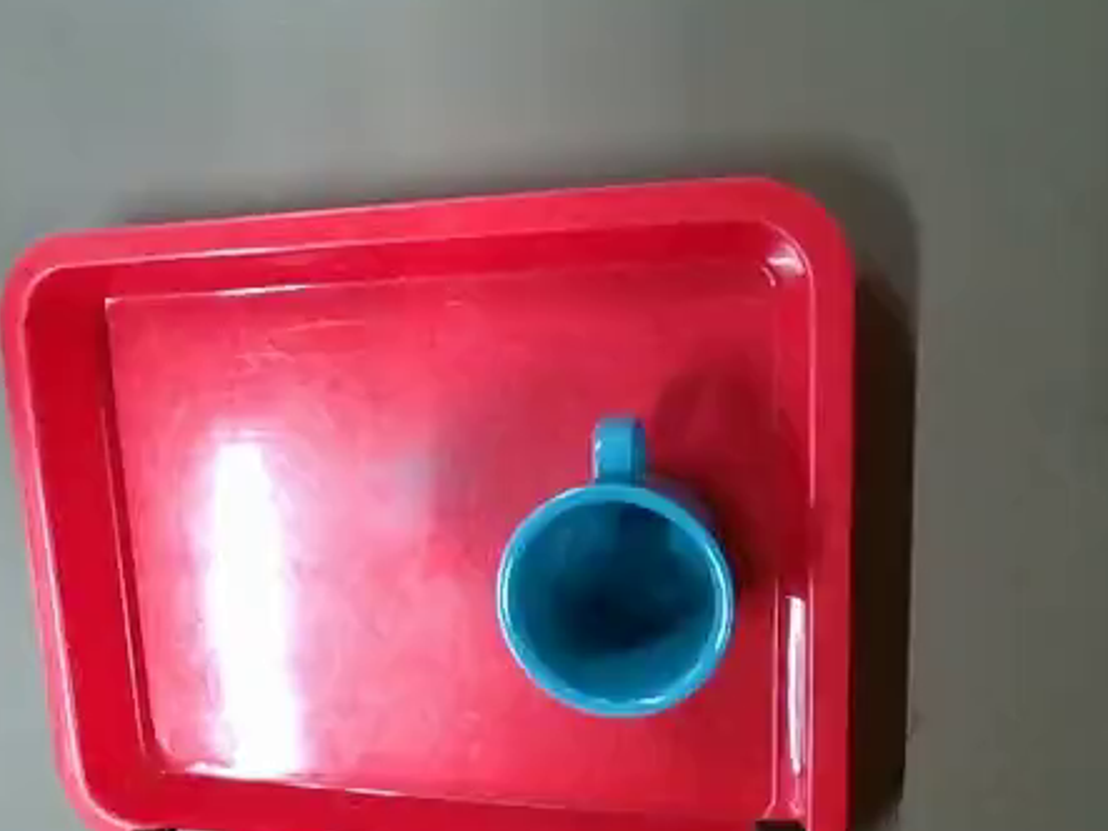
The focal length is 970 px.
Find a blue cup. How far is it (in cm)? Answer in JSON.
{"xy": [611, 596], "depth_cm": 37.2}
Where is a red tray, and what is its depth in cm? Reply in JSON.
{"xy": [303, 564], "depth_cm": 41.1}
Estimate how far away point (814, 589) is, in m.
0.33
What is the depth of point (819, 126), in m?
0.33
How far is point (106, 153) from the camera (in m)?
0.40
